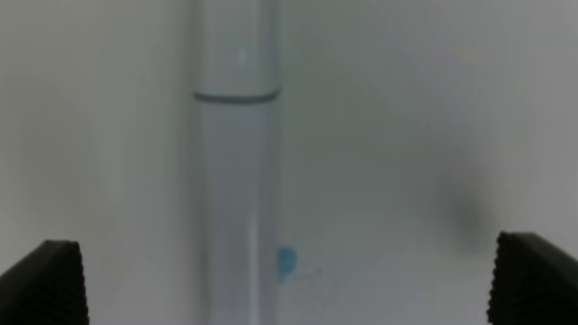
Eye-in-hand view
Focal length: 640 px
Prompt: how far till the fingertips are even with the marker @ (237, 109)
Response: 0.4 in.

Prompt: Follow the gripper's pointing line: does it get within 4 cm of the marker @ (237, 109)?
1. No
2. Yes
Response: 2

